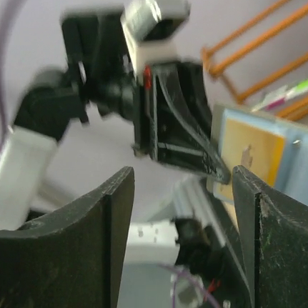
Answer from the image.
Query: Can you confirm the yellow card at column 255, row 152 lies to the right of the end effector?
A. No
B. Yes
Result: B
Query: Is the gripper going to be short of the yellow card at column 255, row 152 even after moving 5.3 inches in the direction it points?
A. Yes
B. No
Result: B
